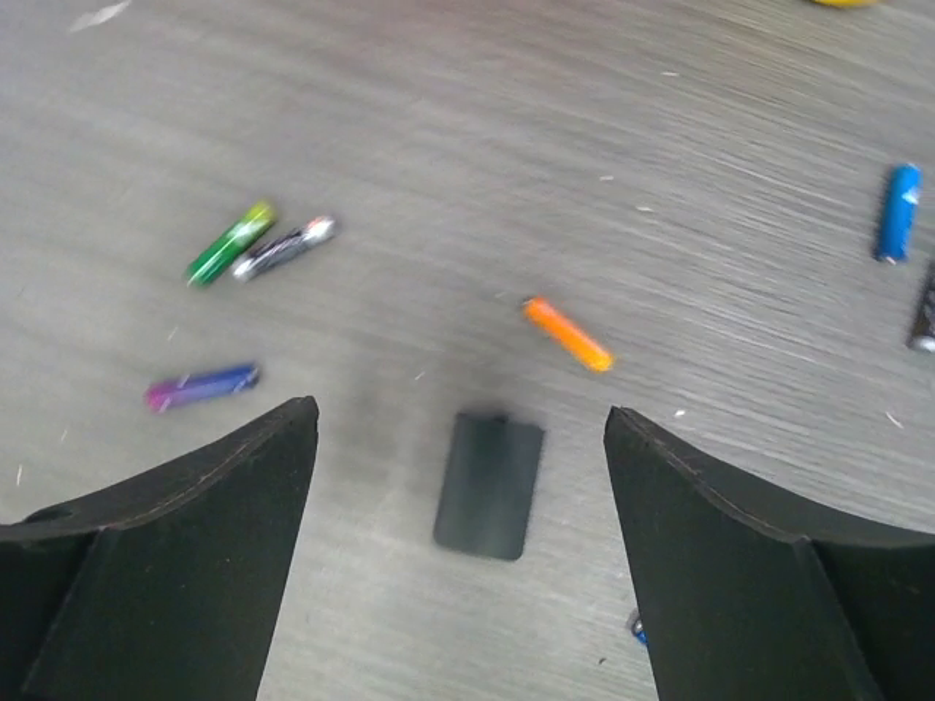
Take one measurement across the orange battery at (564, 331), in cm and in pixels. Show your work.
True size ≈ 4.3 cm
Opposite edges: (527, 301), (608, 368)
Size in the image = √((608 − 527)² + (368 − 301)²) = 105 px
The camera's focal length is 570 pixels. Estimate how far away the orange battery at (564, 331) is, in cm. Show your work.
Depth = focal length × true size / size in the image = 570 × 4.3 / 105 = 23.3 cm
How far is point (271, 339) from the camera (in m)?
0.24
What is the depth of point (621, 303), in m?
0.25
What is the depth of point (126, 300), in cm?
24.0
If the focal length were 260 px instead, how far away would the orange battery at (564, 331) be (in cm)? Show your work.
Depth = focal length × true size / size in the image = 260 × 4.3 / 105 = 10.6 cm
